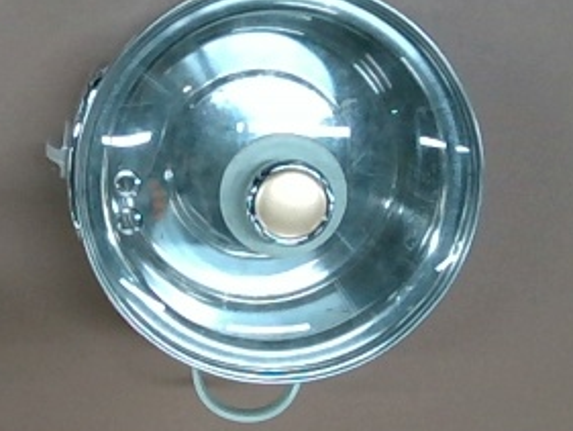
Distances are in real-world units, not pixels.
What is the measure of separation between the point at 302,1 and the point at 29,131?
23.2cm

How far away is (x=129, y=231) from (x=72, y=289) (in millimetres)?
141

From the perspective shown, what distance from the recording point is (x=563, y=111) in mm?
618

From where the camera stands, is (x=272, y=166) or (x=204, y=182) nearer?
(x=272, y=166)

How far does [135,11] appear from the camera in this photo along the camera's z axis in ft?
1.83

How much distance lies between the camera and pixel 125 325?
23.70 inches

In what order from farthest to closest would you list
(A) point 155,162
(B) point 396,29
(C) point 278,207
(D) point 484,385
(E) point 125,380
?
(D) point 484,385 > (E) point 125,380 > (A) point 155,162 > (B) point 396,29 > (C) point 278,207

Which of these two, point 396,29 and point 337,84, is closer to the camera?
point 396,29

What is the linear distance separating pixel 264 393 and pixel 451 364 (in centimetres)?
14.9

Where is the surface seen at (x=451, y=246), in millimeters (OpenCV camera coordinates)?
(100, 18, 503)

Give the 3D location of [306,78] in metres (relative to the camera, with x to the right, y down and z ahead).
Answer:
(0.013, -0.096, 0.556)

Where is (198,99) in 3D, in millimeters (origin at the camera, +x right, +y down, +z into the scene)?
(-62, -82, 549)

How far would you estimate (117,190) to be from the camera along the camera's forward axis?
18.77 inches

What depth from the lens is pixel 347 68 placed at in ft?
1.75

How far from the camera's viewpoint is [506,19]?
59.8 cm

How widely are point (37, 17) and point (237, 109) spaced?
159 mm

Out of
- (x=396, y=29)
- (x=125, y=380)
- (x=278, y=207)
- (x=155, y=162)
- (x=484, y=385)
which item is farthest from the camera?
(x=484, y=385)

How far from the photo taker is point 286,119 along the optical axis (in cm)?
56.6

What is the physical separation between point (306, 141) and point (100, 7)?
8.38 inches

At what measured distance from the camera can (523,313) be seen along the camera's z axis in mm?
644

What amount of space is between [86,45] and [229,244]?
0.18m

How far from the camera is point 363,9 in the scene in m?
0.47

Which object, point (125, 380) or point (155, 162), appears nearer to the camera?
point (155, 162)
